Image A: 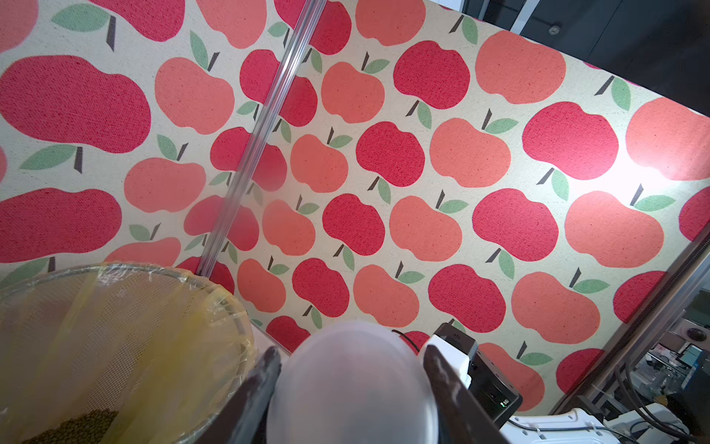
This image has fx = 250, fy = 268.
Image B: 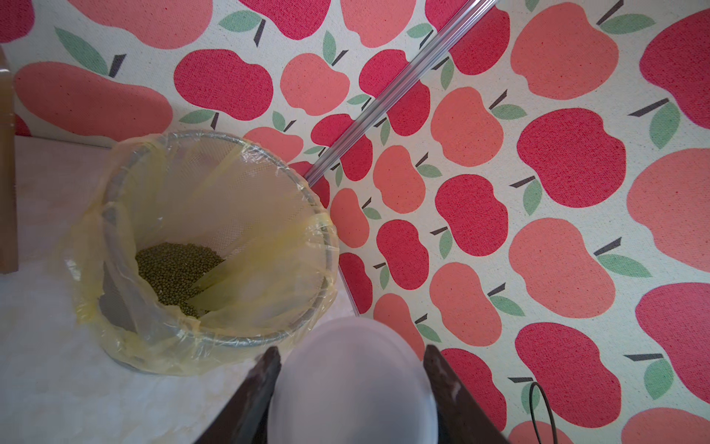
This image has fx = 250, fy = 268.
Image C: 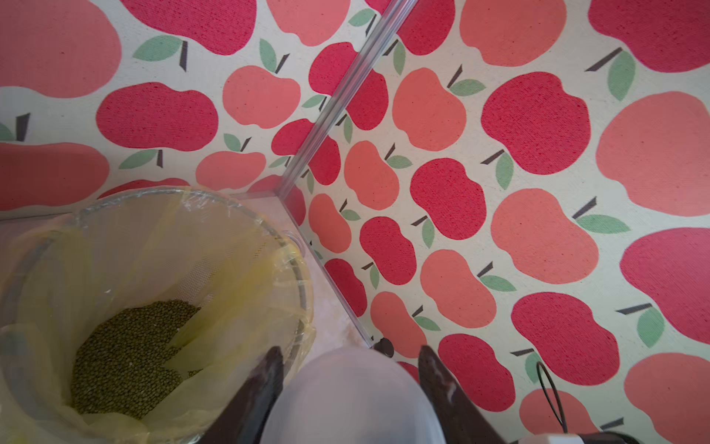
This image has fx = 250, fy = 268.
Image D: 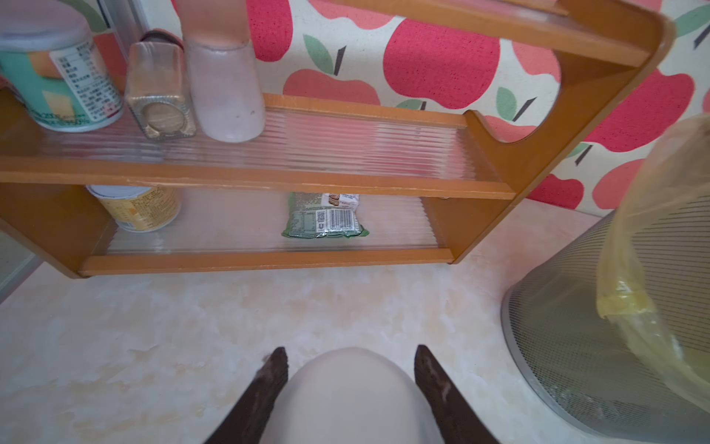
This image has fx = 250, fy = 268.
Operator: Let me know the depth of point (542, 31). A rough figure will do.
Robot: 150 millimeters.
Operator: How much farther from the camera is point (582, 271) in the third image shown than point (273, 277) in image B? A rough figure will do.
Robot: 133 millimeters.
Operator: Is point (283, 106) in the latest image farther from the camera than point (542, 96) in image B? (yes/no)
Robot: No.
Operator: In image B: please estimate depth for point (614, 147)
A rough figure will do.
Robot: 444 millimeters.
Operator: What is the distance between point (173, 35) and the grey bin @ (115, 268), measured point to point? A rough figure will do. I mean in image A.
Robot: 410 millimeters.
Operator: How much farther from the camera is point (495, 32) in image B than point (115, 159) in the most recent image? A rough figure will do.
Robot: 354 millimeters.
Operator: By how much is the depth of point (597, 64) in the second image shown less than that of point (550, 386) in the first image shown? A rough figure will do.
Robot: 136 millimeters.
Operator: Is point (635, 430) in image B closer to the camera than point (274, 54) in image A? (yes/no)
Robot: Yes.
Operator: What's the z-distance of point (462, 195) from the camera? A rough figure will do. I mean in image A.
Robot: 613 millimeters.
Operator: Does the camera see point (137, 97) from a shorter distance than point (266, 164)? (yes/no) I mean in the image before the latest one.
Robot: Yes.
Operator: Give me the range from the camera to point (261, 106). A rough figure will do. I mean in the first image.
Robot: 725 millimeters.
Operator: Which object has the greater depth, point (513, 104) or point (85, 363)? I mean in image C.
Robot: Point (513, 104).
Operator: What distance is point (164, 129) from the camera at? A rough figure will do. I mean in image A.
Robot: 526 millimeters.
